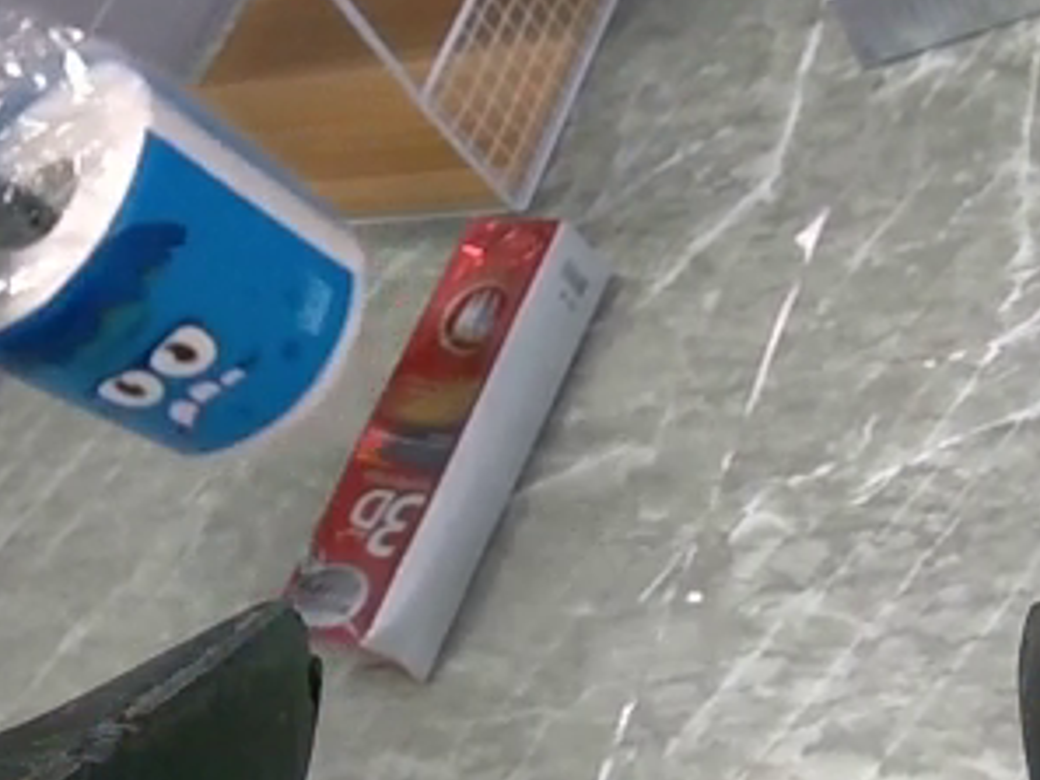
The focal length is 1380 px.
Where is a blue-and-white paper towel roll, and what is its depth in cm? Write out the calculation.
Position in the image: (187, 302)
Edges: (92, 410), (230, 135)
Size in the image = sqrt((230 - 92)^2 + (410 - 135)^2) = 308 px
Actual size: about 10.7 cm
Distance from the camera = focal length * actual size / size in the image = 1380 * 10.7 / 308 = 47.9 cm
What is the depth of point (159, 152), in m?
0.451
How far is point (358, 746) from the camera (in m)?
0.542
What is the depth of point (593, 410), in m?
0.572
